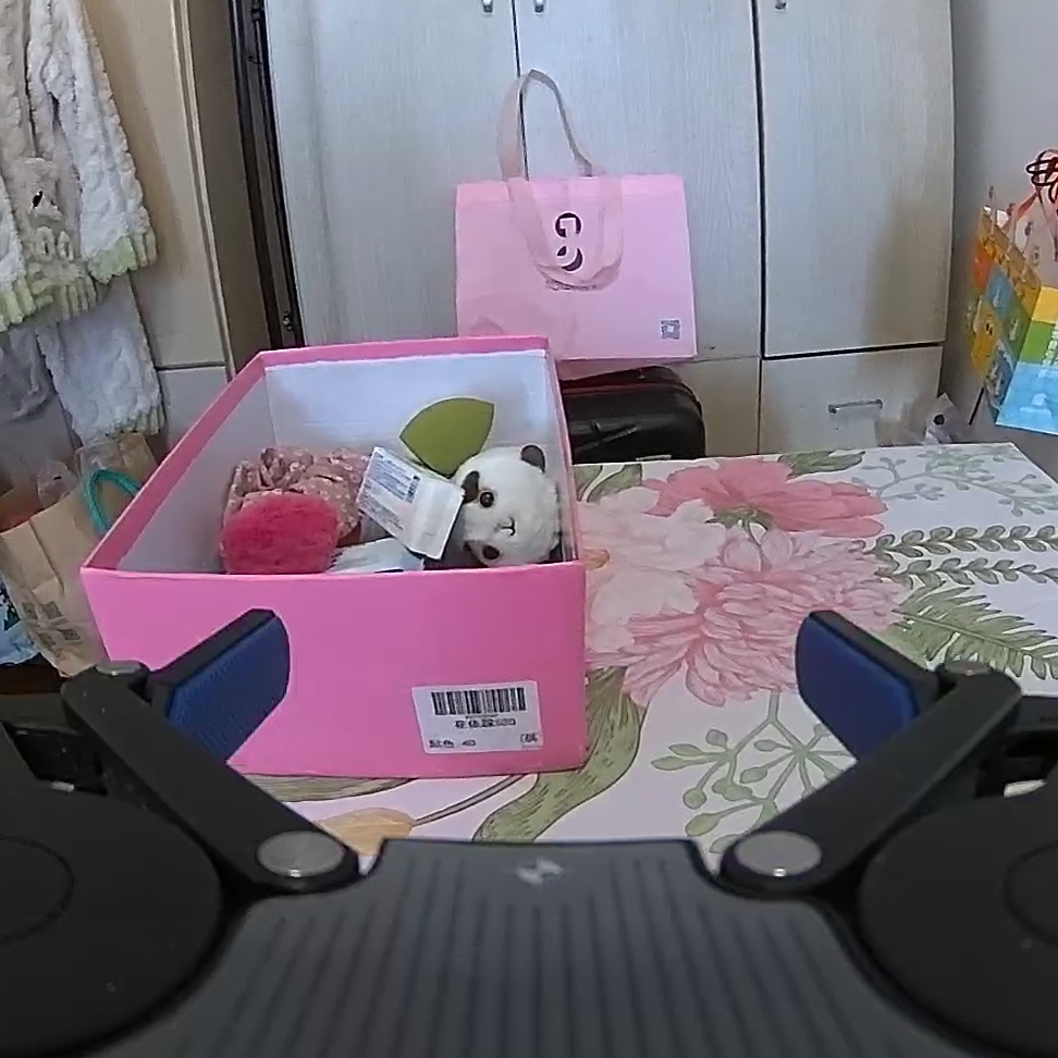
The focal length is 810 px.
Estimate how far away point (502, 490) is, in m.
0.440
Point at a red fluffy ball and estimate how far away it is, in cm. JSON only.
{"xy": [281, 534], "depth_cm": 39.9}
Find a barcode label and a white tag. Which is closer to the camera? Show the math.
Barcode label: pixel (479, 705), depth ≈ 30.9 cm
White tag: pixel (408, 496), depth ≈ 44.2 cm
Compare the depths: 30.9 < 44.2
Answer: barcode label
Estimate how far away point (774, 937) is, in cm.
4.9
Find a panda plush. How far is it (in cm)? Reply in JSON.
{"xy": [509, 507], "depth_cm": 43.9}
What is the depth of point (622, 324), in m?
1.052
